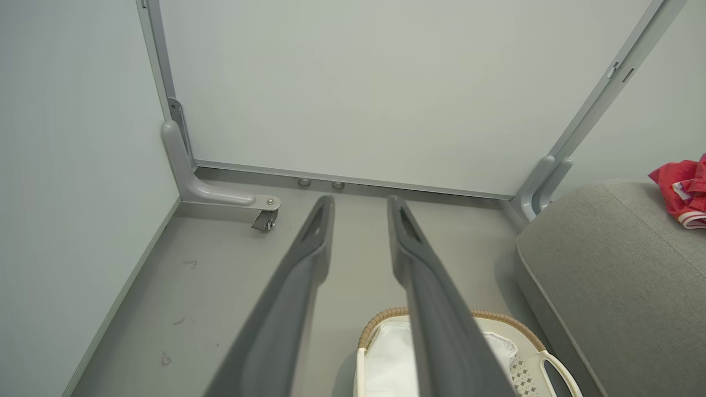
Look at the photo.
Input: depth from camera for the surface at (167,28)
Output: About 47.8 centimeters
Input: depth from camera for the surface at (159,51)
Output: About 49.0 centimeters
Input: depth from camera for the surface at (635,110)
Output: About 66.6 centimeters
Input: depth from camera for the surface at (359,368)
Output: About 31.8 centimeters
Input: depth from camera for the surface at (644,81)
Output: About 61.7 centimeters
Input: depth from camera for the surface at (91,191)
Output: About 31.9 centimeters
